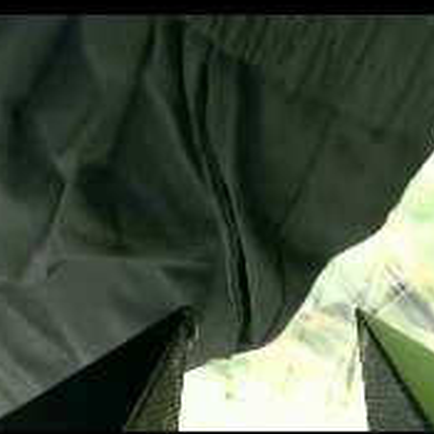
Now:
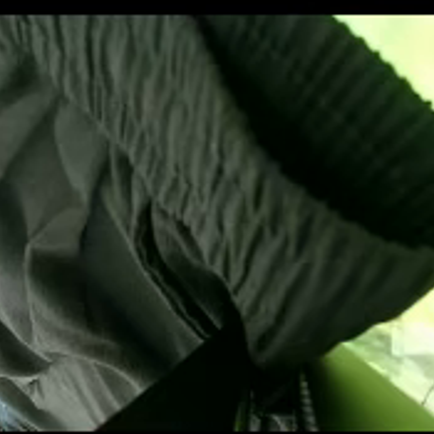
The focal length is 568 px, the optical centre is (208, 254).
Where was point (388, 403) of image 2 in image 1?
on the gripper
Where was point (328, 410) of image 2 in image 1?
on the gripper
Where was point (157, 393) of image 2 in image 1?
on the gripper
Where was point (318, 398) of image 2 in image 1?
on the gripper
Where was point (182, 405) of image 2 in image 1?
on the gripper
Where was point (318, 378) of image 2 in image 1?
on the gripper
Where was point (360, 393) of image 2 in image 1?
on the gripper
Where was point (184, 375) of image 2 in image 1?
on the gripper
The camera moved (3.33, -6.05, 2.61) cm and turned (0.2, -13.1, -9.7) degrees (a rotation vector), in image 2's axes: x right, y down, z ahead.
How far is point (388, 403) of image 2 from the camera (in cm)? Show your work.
Match in image 1: it moves with the camera, so can't triangulate
Estimated depth: about 10.8 cm
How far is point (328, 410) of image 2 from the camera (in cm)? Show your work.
Match in image 1: it moves with the camera, so can't triangulate
Estimated depth: about 11.3 cm
